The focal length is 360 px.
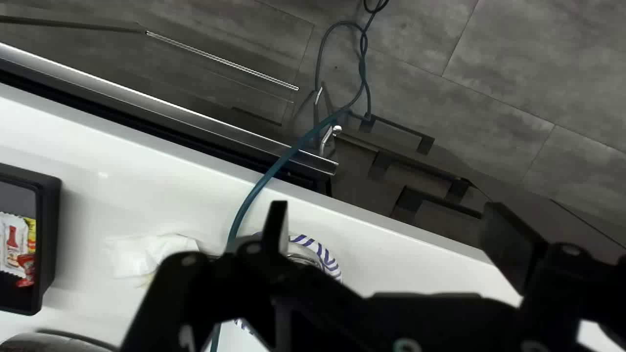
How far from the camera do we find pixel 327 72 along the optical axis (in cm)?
122.2

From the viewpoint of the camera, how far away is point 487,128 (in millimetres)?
1291

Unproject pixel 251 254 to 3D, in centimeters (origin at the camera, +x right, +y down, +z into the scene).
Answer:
(-2.0, 2.4, 11.2)

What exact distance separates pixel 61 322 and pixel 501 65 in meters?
1.340

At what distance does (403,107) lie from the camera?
1.266 meters

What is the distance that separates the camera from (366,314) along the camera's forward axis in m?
0.078

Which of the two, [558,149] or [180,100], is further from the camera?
[558,149]

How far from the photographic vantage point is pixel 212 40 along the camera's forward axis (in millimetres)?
1190

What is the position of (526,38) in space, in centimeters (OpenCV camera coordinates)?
(69.3, -45.4, 117.7)

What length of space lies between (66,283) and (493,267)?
549 millimetres

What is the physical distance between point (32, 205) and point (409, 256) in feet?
1.470

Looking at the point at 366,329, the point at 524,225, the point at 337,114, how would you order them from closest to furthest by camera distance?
1. the point at 366,329
2. the point at 524,225
3. the point at 337,114

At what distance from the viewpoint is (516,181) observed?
4.478 ft

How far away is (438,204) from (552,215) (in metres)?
0.810

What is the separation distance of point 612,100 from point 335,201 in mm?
1317

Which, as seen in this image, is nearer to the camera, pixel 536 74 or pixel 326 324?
pixel 326 324

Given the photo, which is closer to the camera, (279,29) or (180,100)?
(180,100)

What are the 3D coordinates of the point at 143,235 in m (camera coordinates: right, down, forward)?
(-0.209, 0.071, 0.438)

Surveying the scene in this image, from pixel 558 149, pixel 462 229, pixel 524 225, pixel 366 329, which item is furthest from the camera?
pixel 558 149

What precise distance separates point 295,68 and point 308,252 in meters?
0.907

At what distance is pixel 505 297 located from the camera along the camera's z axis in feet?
1.568

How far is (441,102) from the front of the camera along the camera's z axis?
125.9 centimetres

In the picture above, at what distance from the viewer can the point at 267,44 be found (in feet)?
3.913
